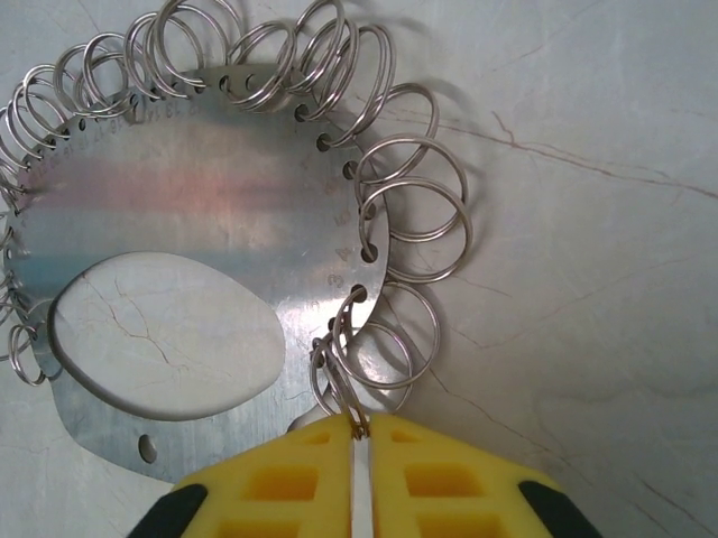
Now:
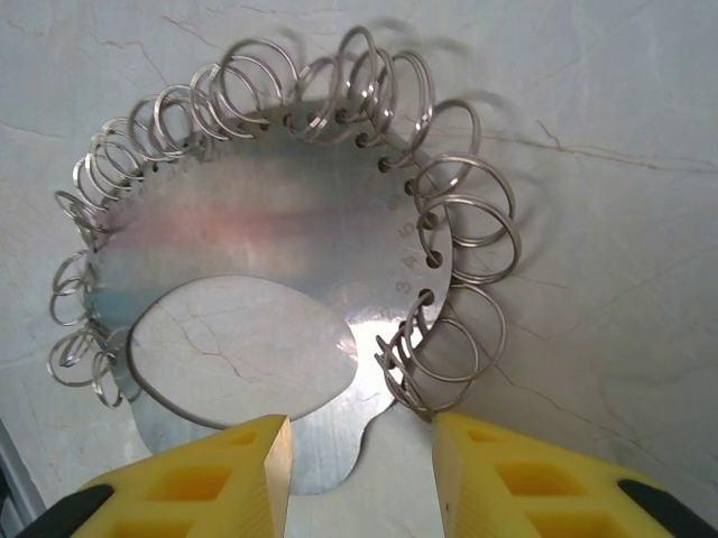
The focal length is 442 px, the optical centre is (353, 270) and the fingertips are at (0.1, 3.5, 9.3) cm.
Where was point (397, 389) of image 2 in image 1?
[324, 390]
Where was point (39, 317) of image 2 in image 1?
out of view
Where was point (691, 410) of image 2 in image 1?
[622, 431]
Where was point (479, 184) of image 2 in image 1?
[431, 172]
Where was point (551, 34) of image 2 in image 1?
[514, 16]
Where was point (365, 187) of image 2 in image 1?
[302, 166]
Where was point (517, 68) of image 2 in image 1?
[478, 52]
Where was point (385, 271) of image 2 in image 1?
[317, 261]
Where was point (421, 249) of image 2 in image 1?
[357, 240]
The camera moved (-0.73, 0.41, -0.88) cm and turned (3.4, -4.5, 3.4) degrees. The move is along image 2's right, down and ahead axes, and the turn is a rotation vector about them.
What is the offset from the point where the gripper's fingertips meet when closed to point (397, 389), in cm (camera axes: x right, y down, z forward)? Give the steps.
Same point in image 1: (324, 390)
Lens distortion: small
Corrected for the turn = (324, 390) rotated by (-3.4, 4.5, -3.4) degrees = (367, 419)
Parallax in x = 367 − 397 = -30 px
Pixels from centre = 367 − 353 = 14 px
Depth = (focal length × move right − pixels from centre × move ahead) / parallax = (442 × (-0.73) − 14 × (-0.88)) / (-30) = (-322.66 − (-12.32)) / (-30) = -310.34 / (-30) = 10.3 cm
Right of the camera = (x − centre x) × depth / focal length = (397 − 353) × 10.3 / 442 = 1.0 cm
Down from the camera = (y − centre y) × depth / focal length = (389 − 270) × 10.3 / 442 = 2.8 cm
From the fingertips = (right, down, depth) − fingertips = (1.0, 2.8, 10.3) − (0.1, 3.5, 9.3) = (0.9, -0.7, 1.0) cm
Is that point where the fingertips would close? maybe
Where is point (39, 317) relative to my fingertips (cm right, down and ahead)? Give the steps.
Same point in image 1: out of view, so can't triangulate
Depth by eye ≈ 23.0 cm
Right of the camera ≈ -16.5 cm
Down from the camera ≈ 2.5 cm
From the fingertips = (right, down, depth) − fingertips = (-16.5, 2.5, 23.0) − (0.1, 3.5, 9.3) = (-16.6, -1.0, 13.7) cm
Is that point where the fingertips would close? no
